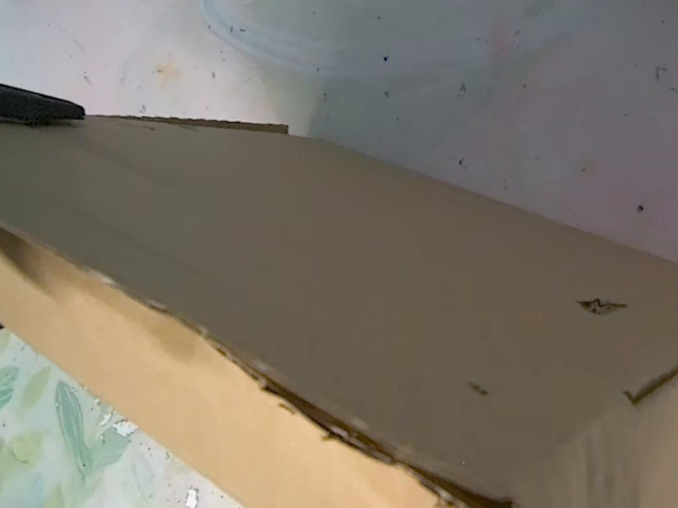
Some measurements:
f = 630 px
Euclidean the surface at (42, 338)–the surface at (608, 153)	238 mm
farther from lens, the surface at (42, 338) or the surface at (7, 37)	the surface at (7, 37)
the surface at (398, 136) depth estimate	376 mm
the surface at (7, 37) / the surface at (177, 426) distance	519 mm
